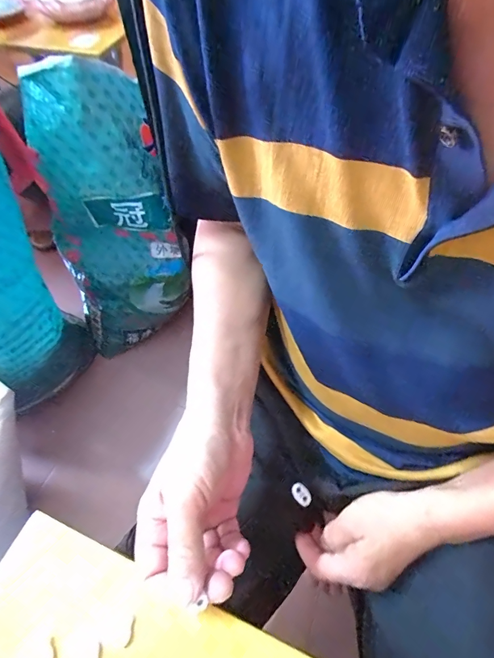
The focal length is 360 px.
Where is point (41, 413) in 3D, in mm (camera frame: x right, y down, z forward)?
(-447, 183, 793)

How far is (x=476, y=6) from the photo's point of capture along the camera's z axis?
13.4 cm

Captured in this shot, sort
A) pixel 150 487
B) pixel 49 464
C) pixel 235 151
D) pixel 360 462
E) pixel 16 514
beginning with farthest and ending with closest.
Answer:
1. pixel 49 464
2. pixel 16 514
3. pixel 360 462
4. pixel 150 487
5. pixel 235 151

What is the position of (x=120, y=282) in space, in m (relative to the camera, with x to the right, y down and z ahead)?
(-0.271, -0.100, 0.782)

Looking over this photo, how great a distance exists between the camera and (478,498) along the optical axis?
29.7 centimetres

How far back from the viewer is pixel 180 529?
23.1cm

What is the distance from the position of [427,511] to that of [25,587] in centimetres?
31.3

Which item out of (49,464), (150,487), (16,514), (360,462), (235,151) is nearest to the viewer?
(235,151)

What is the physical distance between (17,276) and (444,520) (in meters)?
0.690

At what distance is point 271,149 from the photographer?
215 mm

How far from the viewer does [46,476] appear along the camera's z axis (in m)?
0.784

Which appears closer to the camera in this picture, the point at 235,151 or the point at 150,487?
the point at 235,151

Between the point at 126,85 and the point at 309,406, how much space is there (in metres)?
0.585

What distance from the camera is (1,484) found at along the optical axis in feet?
2.238

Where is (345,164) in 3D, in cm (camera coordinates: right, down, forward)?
(5.4, -9.0, 19.7)

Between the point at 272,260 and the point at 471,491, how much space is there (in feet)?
0.836

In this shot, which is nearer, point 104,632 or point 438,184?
point 438,184

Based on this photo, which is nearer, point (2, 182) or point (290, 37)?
point (290, 37)

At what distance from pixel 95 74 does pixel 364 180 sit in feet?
1.801

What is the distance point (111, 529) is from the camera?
0.864 m

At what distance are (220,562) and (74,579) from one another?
0.111 m

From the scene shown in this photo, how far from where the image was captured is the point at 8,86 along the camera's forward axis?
0.931 metres

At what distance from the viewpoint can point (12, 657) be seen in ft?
0.782
